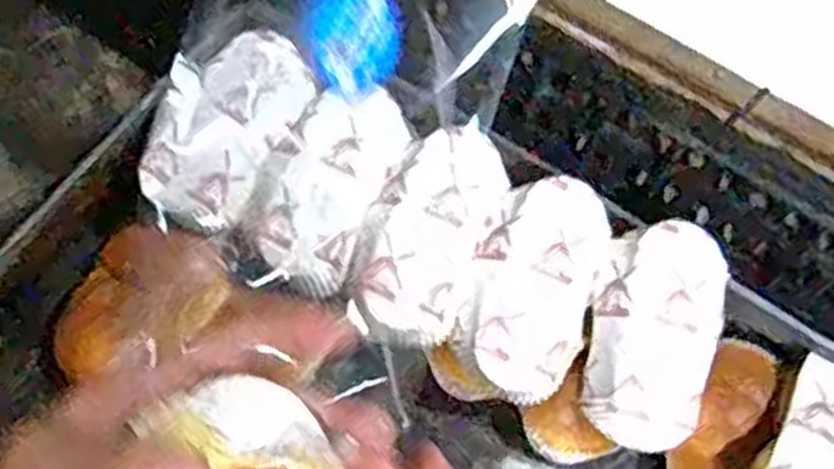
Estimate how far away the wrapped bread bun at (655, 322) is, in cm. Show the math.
Endpoints: (684, 221), (619, 448)
Real span ≈ 14.7 cm
Span in the image = √((684 − 619)² + (448 − 221)²) = 236 px
Focal length ≈ 970 px
Depth = focal length × real span ÷ span in the image = 970 × 14.7 ÷ 236 = 60.4 cm
